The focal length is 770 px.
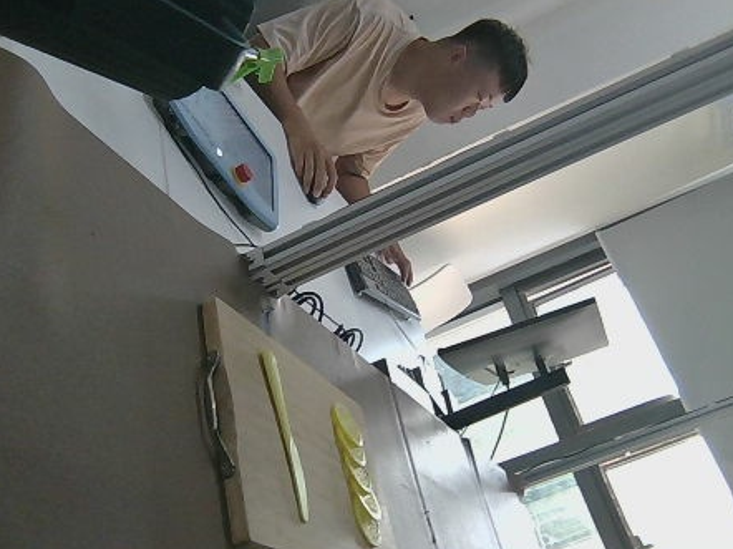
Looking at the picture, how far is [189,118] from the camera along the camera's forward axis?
1117 mm

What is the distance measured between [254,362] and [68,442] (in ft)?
0.919

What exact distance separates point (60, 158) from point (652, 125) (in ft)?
1.794

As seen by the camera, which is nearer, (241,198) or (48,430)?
(48,430)

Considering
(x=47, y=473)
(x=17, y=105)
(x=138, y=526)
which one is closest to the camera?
(x=47, y=473)

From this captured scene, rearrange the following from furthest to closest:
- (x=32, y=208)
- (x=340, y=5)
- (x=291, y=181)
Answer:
(x=340, y=5), (x=291, y=181), (x=32, y=208)

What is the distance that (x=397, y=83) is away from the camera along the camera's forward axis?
1.816 metres

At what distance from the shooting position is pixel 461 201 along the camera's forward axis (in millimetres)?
804

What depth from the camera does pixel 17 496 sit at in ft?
1.369

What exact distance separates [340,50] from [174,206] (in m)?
1.123

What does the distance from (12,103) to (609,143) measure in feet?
1.774

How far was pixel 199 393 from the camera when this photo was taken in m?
0.652

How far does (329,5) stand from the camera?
175.9 centimetres

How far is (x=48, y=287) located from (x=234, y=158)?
2.353 ft

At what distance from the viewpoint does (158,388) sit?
597 millimetres

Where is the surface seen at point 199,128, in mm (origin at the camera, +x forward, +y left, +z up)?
(1136, 244, 213)

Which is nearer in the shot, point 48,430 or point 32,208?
point 48,430

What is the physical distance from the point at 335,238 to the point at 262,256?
8.6 cm

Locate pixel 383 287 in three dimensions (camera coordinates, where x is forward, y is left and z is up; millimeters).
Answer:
(1800, -40, -31)

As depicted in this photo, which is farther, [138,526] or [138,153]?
[138,153]

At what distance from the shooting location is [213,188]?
1.164 metres

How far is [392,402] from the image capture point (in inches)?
46.86

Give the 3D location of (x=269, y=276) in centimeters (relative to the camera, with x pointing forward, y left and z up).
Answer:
(86.4, 10.9, -0.2)
